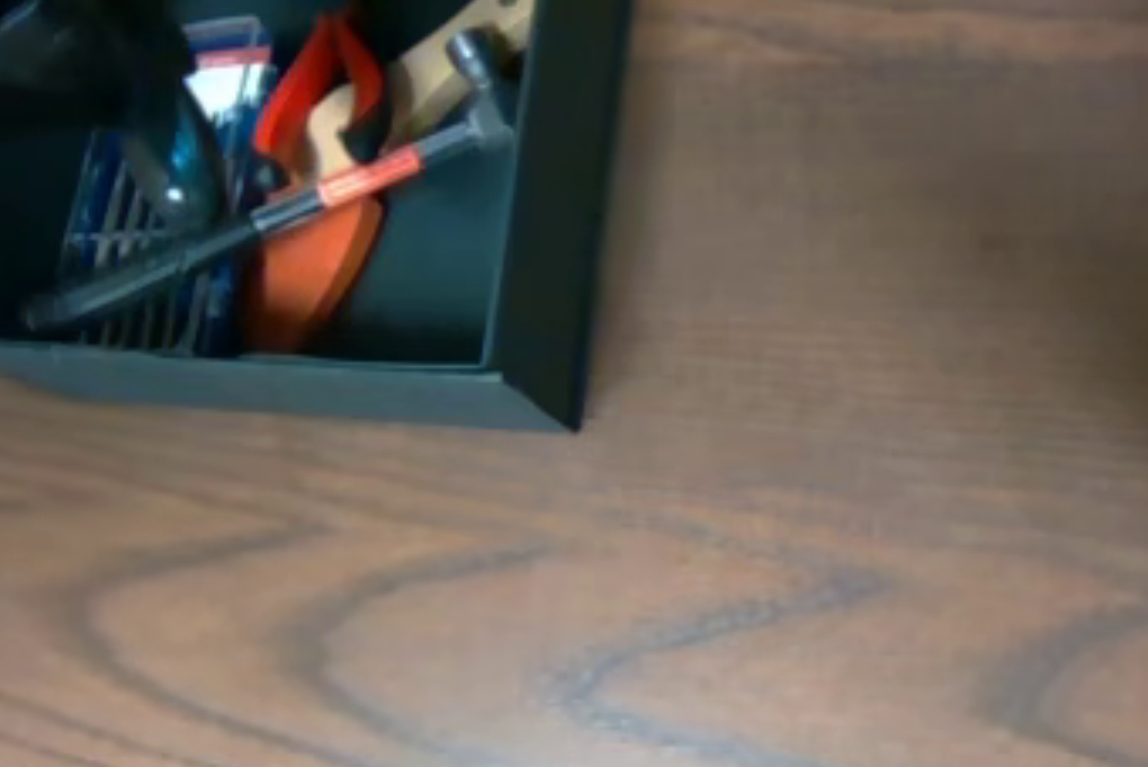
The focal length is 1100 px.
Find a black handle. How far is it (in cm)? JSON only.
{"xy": [146, 275], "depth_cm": 35.7}
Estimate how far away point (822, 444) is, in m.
0.356
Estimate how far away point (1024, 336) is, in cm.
35.0
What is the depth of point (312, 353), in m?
0.394
